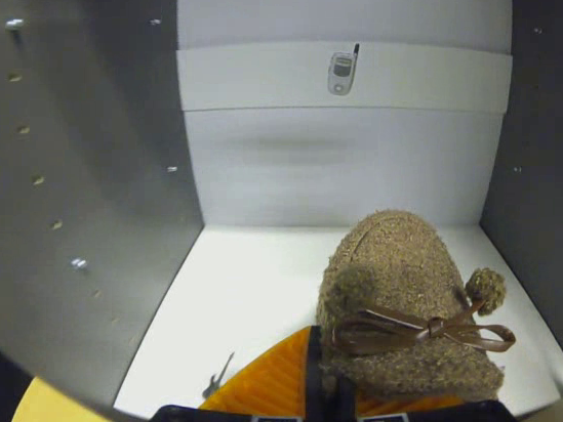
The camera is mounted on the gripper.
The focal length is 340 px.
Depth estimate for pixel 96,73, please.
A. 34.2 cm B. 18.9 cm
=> B.
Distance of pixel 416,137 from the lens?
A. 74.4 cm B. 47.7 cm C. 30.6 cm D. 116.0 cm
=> C.
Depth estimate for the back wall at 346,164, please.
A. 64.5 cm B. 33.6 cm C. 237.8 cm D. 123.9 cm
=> B.
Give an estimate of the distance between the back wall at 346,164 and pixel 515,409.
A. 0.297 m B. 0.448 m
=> A.
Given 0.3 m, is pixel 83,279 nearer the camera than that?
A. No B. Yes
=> B.
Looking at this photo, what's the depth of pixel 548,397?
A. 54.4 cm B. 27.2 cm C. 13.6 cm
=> C.
